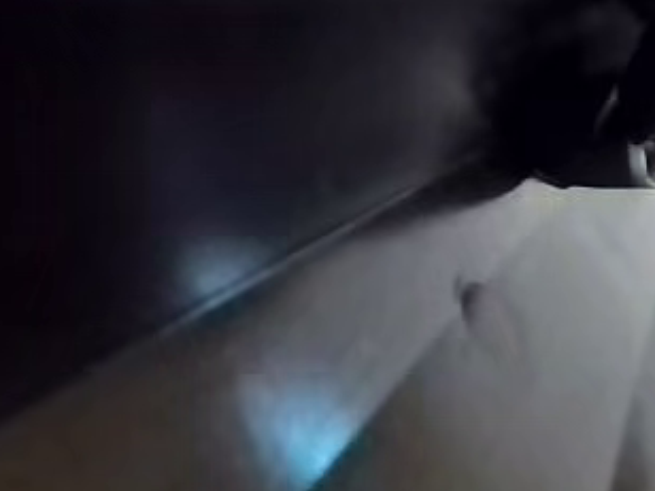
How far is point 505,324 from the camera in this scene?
0.11 meters

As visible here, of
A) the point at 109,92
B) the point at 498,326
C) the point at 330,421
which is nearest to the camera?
the point at 109,92

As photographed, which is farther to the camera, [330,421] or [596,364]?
[596,364]

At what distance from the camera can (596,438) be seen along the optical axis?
109 mm

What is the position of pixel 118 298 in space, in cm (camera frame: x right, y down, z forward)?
(-2.3, 0.6, 7.1)

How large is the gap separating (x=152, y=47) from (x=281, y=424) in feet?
0.15

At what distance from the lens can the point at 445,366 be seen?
0.326ft

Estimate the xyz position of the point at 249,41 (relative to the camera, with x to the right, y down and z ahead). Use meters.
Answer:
(-0.008, -0.022, 0.071)

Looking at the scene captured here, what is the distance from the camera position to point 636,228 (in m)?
0.16

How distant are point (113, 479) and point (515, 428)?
6.0 centimetres

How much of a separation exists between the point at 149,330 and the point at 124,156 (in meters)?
0.02

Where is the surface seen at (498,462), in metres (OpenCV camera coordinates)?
(0.024, 0.030, 0.094)

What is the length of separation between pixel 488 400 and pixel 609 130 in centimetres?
5.6

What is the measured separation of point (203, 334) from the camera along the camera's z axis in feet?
0.26

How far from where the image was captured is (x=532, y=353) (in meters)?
0.11

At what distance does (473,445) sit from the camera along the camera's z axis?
3.67 inches

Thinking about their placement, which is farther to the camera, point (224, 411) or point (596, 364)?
point (596, 364)

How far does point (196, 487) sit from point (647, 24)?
0.09 metres

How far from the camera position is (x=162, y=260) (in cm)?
7.4

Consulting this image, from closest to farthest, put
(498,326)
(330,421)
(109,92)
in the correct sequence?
(109,92) < (330,421) < (498,326)

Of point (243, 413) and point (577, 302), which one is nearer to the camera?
point (243, 413)

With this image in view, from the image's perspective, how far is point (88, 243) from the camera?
0.217ft

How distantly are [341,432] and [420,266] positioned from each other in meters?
0.04
